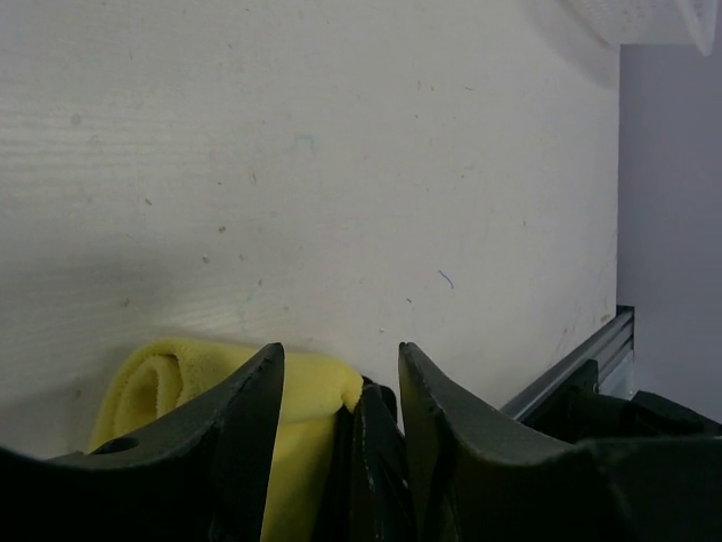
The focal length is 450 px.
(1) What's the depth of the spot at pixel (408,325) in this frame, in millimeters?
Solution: 297 millimeters
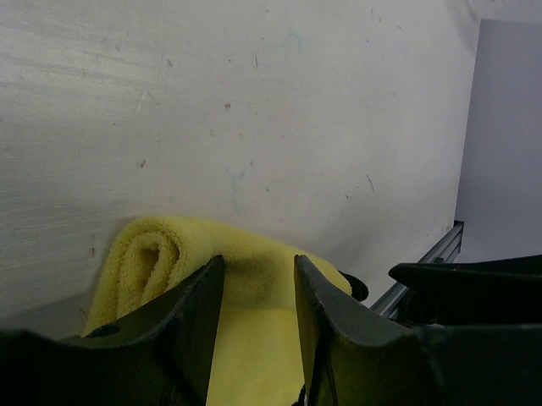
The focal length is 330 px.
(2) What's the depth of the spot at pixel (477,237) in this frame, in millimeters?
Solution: 697 millimeters
